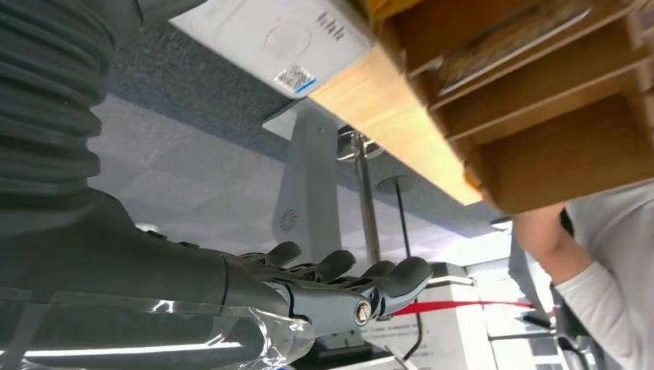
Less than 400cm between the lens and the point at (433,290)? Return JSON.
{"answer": false}

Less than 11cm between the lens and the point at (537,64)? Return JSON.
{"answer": false}

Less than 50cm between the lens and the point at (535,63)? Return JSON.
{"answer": true}

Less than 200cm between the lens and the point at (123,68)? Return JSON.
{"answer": true}

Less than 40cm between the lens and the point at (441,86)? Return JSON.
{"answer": true}

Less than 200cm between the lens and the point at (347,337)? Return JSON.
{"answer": true}

